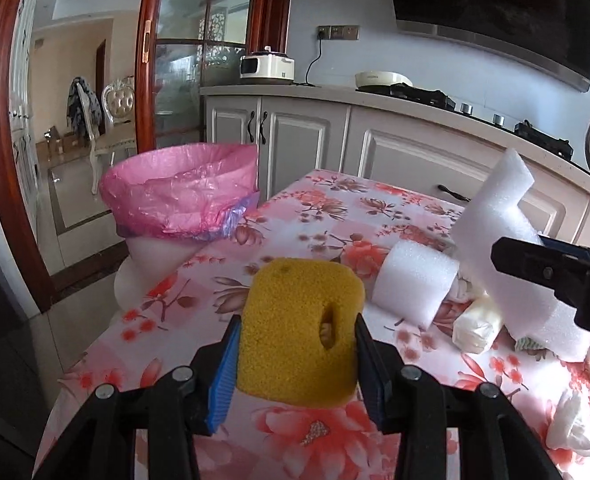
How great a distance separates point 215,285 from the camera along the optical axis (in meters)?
0.263

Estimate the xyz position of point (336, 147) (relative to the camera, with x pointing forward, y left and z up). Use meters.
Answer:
(0.828, -0.130, 0.293)

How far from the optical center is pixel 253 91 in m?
0.927

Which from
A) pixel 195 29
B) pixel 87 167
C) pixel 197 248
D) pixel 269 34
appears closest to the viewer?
pixel 197 248

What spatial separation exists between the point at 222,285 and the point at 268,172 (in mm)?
854

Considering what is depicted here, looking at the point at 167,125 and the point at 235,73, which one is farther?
the point at 235,73

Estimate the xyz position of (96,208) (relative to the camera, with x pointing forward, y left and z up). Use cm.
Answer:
(174.6, 157.4, 27.4)

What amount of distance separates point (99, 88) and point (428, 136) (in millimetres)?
5714

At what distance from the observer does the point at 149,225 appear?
304 millimetres

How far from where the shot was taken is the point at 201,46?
113.4 centimetres

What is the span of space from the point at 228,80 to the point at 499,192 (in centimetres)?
164.5

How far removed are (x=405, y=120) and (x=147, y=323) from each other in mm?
733

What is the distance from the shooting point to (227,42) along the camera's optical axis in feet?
4.051

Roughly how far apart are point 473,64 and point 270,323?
4.367 ft

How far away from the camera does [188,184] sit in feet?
0.962

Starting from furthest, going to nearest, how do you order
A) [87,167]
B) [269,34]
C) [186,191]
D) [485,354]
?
[87,167] > [269,34] > [186,191] > [485,354]

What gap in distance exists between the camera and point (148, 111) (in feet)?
3.404

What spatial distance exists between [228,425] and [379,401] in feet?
0.414

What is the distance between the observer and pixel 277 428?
14.7 centimetres

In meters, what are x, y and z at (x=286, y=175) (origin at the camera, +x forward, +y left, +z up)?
(1.008, 0.032, 0.242)

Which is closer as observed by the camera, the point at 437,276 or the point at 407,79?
the point at 437,276

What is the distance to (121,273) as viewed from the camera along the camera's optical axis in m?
0.467
